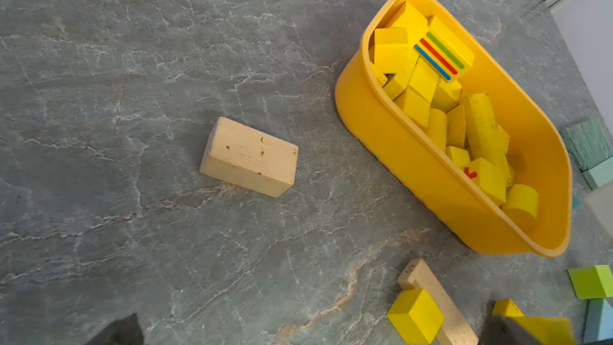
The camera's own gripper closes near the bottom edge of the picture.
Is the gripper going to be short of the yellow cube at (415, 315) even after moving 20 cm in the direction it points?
No.
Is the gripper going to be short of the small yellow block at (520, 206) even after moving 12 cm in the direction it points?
Yes.
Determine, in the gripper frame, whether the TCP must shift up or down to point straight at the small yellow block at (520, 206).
Down.
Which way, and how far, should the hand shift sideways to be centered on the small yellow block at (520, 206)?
Right by 199 mm.
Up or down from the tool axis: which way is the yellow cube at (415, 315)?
Down.
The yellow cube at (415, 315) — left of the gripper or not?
No.
